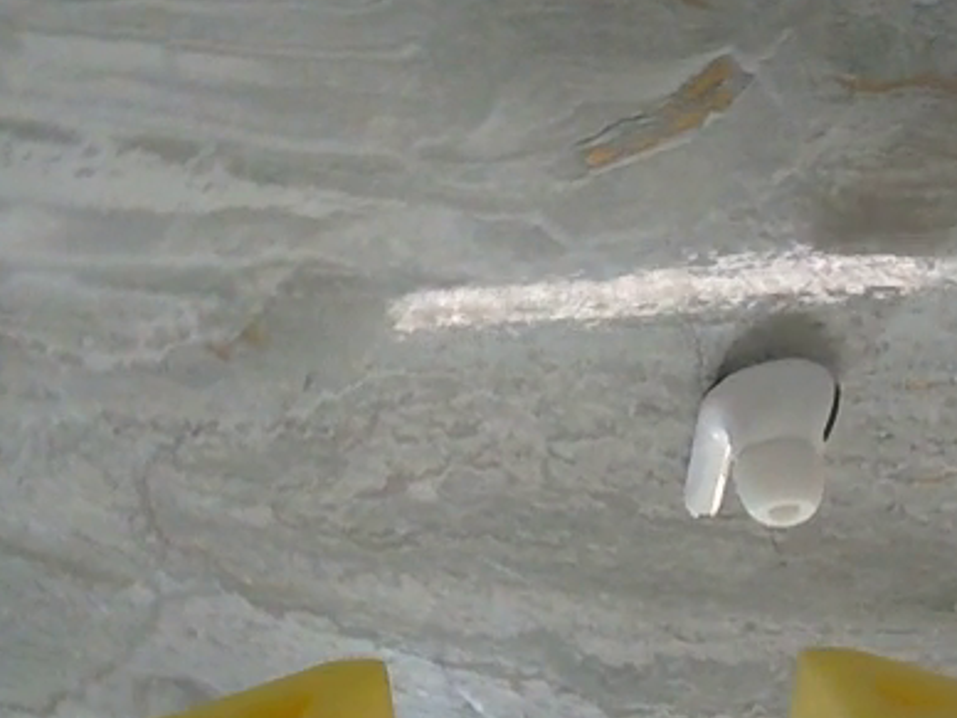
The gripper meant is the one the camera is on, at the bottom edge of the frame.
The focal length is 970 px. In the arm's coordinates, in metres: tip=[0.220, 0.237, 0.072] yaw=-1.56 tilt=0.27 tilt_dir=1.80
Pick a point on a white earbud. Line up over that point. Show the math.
White earbud: pixel (765, 437)
Where the gripper would land: (689, 398)
Error right in the image ≈ 0.012 m
Error up in the image ≈ 0.002 m
Image right, in the arm's axes = (cos(yaw), sin(yaw)) = (cos(-1.56), sin(-1.56)) = (0.011, -1.000)
Image up, in the arm's axes = (-sin(yaw), cos(yaw)) = (1.000, 0.011)
Move = error right · image right + error up · image up = 0.012 · (0.011, -1.000) + 0.002 · (1.000, 0.011) = (0.002, -0.012) m
Target = tip + move = (0.220, 0.237) + (0.002, -0.012) = (0.222, 0.225) m
Length of the move = √(0.002² + (-0.012)²) = 0.012 m
Lined up before the move (within 0.02 m)? 0.012 < 0.02, so yes
